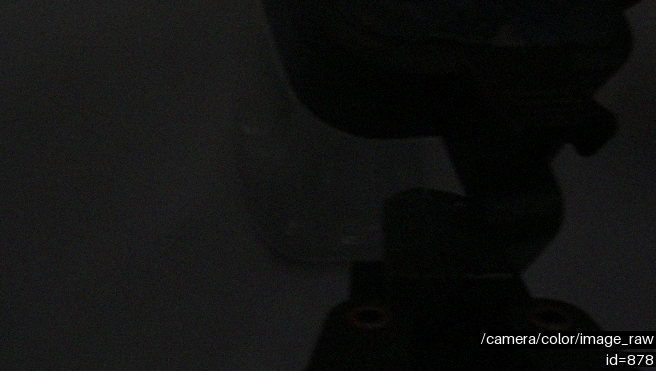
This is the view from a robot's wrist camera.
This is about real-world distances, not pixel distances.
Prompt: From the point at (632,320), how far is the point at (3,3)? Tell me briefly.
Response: Estimated: 9.5 in.

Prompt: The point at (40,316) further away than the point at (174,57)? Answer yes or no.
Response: No.

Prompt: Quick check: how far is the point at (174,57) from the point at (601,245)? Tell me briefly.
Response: About 6.7 in.

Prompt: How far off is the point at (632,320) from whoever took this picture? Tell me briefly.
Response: Estimated at 6.9 in.

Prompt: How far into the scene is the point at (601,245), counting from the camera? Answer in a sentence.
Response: That's 7.5 in.

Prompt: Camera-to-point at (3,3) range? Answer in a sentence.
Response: I'd estimate 7.5 in.

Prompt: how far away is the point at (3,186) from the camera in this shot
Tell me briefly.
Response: Somewhere near 6.1 in.

